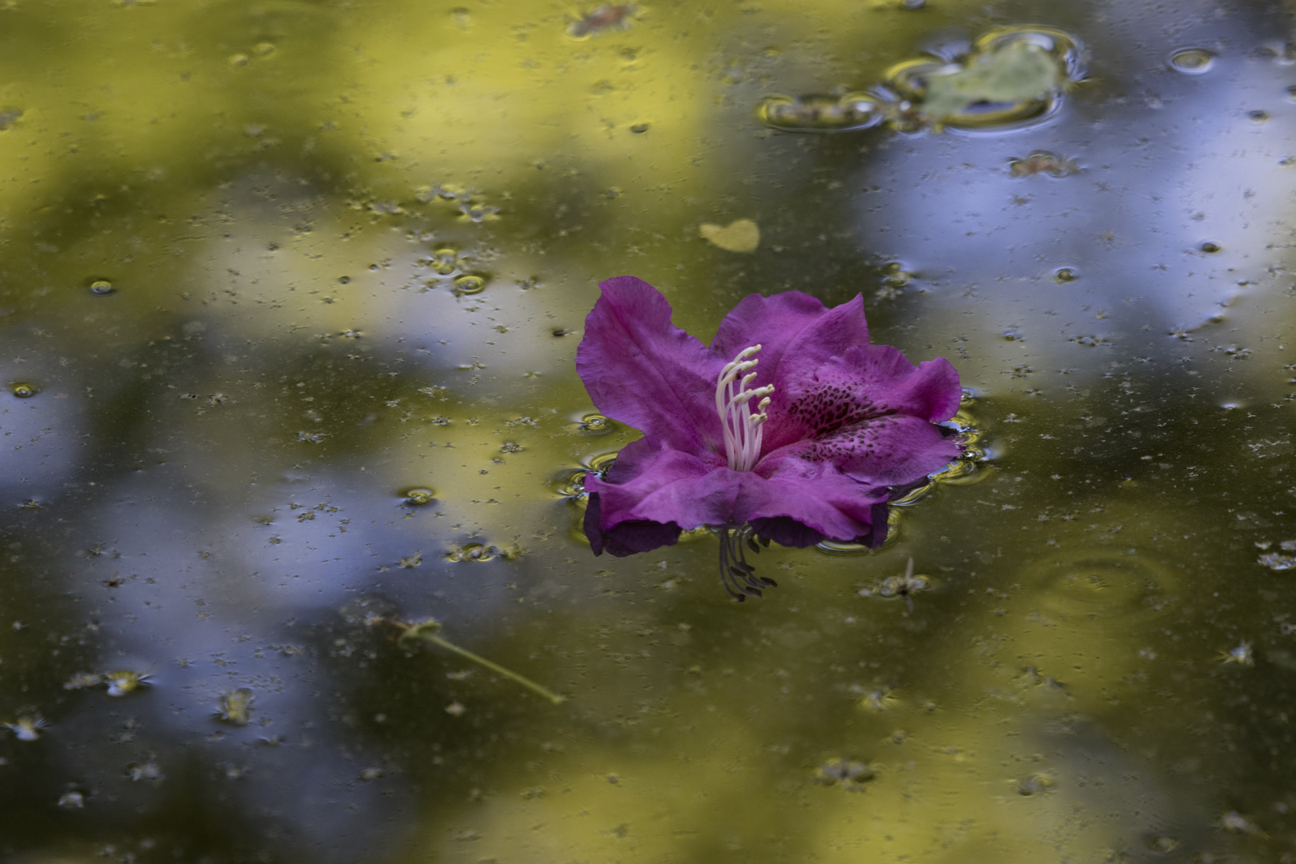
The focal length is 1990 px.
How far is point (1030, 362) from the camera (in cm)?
34.7
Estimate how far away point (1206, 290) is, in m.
0.36
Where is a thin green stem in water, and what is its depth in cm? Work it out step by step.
Location: (481, 661)
Edge pixels: (411, 627), (564, 701)
Size in the image = √((564 − 411)² + (701 − 627)²) = 170 px
Physical size ≈ 2.6 cm
Depth = focal length × physical size / size in the image = 1990 × 2.6 / 170 = 30.4 cm
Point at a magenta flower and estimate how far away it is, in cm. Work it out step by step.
Location: (754, 426)
Edge pixels: (594, 403), (957, 439)
Size in the image = √((957 − 594)² + (439 − 403)²) = 365 px
Physical size ≈ 5.9 cm
Depth = focal length × physical size / size in the image = 1990 × 5.9 / 365 = 32.2 cm
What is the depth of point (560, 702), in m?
0.30
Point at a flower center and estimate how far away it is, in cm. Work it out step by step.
Location: (742, 410)
Edge pixels: (742, 350), (743, 470)
Size in the image = √((743 − 742)² + (470 − 350)²) = 120 px
Physical size ≈ 1.9 cm
Depth = focal length × physical size / size in the image = 1990 × 1.9 / 120 = 31.5 cm
